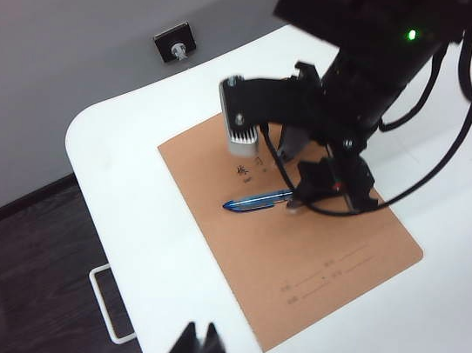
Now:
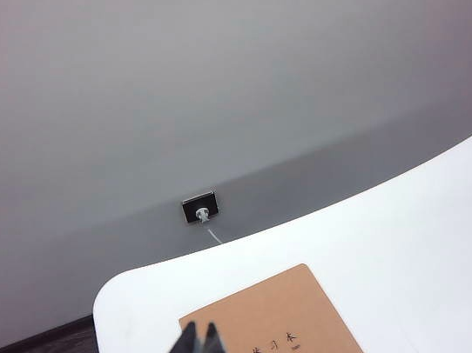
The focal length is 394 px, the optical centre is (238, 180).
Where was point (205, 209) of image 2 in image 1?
[182, 45]
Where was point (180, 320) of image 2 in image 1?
[160, 147]
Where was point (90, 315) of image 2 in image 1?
hidden
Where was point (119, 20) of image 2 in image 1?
out of view
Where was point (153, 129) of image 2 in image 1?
out of view
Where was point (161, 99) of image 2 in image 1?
out of view
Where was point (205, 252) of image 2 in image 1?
[178, 76]
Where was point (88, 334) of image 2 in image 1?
hidden
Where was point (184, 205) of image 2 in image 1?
[156, 41]
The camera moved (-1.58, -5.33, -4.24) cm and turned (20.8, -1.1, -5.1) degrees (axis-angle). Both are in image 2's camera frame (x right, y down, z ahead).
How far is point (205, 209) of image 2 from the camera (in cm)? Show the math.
Same point in image 1: (182, 45)
Lens distortion: small
With the camera's turn undone = (182, 45) rotated by (-20.8, 1.1, 5.1) degrees = (198, 189)
Disparity in y = 189 - 209 = -20 px
Pixels from centre = 189 - 180 = 9 px
Depth = (focal length * move down - pixels from centre * move ahead) / disparity = (394 * (-5.33) - 9 * (-4.24)) / (-20) = (-2100.02 - (-38.16)) / (-20) = -2061.86 / (-20) = 103.1 cm
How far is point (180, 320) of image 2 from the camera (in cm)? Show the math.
Same point in image 1: (160, 147)
Lens distortion: small
With the camera's turn undone = (160, 147) rotated by (-20.8, 1.1, 5.1) degrees = (162, 286)
Disparity in y = 286 - 320 = -34 px
Pixels from centre = 286 - 180 = 106 px
Depth = (focal length * move down - pixels from centre * move ahead) / disparity = (394 * (-5.33) - 106 * (-4.24)) / (-34) = (-2100.02 - (-449.44)) / (-34) = -1650.58 / (-34) = 48.5 cm
